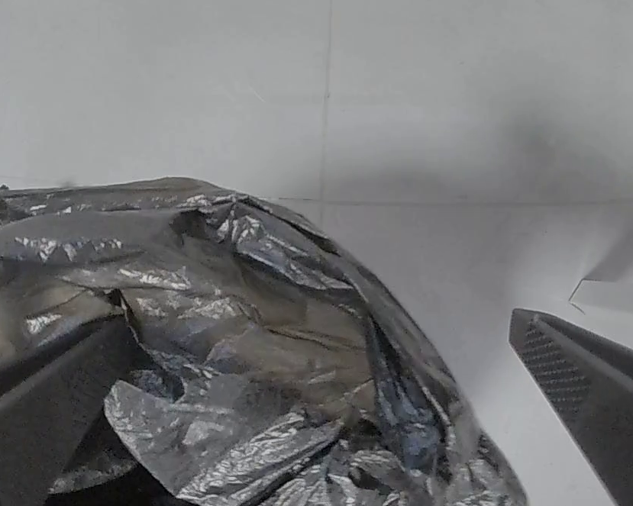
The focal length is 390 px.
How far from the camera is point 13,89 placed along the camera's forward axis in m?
0.443

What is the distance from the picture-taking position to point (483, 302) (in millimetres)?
354

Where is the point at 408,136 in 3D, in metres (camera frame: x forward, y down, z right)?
(0.362, -0.108, 0.089)

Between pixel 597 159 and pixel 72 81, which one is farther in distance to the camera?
pixel 72 81

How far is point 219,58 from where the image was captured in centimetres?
39.1

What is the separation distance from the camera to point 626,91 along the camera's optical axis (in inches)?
12.75

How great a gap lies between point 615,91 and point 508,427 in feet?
1.132

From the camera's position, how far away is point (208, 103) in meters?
0.393

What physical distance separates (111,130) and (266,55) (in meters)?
0.204

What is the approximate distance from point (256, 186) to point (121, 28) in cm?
28.6

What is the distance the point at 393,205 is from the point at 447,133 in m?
0.087

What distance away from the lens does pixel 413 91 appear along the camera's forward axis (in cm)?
36.0

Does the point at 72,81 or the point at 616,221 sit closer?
the point at 616,221

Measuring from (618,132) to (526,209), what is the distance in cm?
13.2

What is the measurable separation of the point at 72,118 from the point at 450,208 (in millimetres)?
448

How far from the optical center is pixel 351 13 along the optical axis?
1.207 ft

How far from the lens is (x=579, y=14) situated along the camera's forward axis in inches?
12.89

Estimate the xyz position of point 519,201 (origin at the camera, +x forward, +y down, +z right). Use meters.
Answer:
(0.347, -0.040, 0.190)

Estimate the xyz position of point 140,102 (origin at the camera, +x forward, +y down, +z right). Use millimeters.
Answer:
(406, -162, -205)

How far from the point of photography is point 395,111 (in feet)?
1.192
